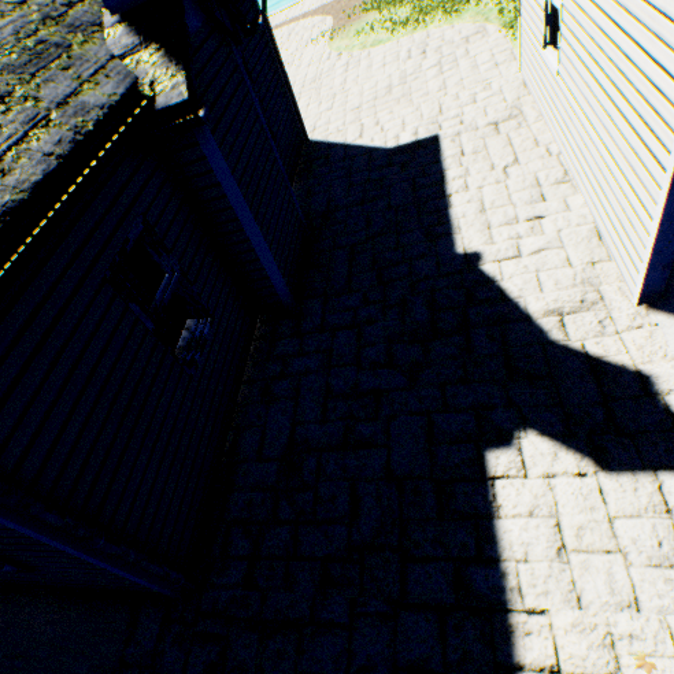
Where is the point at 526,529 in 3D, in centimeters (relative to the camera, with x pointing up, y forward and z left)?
(-169, 387, -164)

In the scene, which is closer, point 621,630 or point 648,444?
point 621,630

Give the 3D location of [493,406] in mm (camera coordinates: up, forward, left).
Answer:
(-753, 4765, -1645)

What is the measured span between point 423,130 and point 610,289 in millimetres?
5652

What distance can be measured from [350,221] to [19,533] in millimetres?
6652

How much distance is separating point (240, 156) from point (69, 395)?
3802 millimetres

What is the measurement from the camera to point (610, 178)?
545 cm

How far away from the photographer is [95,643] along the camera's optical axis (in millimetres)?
4160

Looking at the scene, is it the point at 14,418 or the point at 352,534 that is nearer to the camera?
the point at 14,418

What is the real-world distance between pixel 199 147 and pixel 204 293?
1684 mm

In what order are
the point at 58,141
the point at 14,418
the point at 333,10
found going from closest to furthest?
the point at 14,418 < the point at 58,141 < the point at 333,10

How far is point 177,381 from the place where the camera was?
4681 millimetres

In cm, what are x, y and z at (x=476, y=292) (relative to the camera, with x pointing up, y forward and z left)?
(56, 595, -179)

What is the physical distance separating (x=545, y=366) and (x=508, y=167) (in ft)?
13.6

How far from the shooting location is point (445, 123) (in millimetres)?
9339

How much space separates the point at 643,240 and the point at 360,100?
8849 millimetres

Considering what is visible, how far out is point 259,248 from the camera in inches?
237

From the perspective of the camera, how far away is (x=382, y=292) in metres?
6.49

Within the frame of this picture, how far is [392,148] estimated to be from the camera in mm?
9353

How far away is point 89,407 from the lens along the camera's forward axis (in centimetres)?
349

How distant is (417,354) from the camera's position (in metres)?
5.54

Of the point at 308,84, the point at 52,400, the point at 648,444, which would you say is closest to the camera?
the point at 52,400

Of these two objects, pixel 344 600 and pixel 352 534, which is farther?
pixel 352 534
